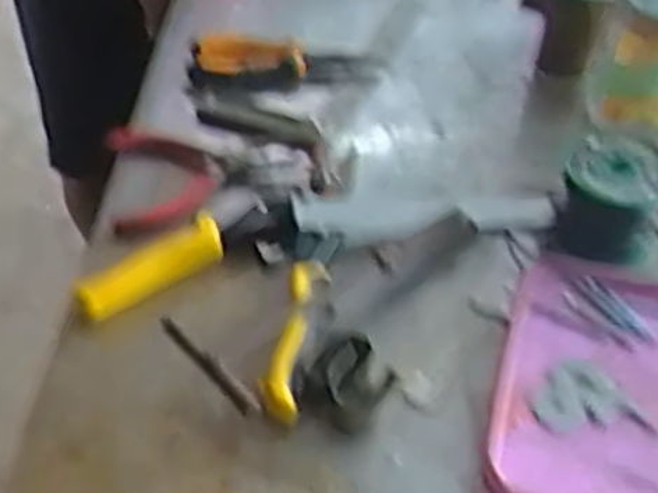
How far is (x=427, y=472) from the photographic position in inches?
19.27

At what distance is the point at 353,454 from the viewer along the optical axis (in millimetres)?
498

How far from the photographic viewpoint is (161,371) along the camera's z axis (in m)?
0.520

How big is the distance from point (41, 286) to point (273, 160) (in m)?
1.065

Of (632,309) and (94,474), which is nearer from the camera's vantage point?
(94,474)

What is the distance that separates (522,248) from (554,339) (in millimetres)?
82

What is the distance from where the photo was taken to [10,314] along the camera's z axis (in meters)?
1.608

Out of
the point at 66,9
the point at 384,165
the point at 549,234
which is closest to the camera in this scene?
the point at 549,234

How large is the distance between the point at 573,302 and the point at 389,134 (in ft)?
0.770

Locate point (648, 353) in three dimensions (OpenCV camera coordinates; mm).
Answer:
(195, 65, 564)

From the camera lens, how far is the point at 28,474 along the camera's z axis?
484 mm

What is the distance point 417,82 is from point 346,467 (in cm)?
41.3

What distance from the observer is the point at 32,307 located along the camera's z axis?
1595 mm

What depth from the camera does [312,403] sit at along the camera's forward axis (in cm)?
52.6

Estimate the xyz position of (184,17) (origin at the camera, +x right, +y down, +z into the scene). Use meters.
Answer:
(-0.137, -0.219, 0.866)

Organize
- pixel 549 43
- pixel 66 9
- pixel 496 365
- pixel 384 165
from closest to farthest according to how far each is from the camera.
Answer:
pixel 496 365
pixel 384 165
pixel 549 43
pixel 66 9

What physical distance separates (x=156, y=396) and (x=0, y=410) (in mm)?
1001

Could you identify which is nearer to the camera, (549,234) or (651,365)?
(651,365)

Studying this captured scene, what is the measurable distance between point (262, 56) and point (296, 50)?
29mm

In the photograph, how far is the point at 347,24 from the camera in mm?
933

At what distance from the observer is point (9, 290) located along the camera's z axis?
1.658 metres

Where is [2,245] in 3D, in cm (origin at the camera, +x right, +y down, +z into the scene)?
(-62.0, -0.1, 171.0)

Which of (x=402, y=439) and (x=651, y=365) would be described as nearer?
(x=402, y=439)
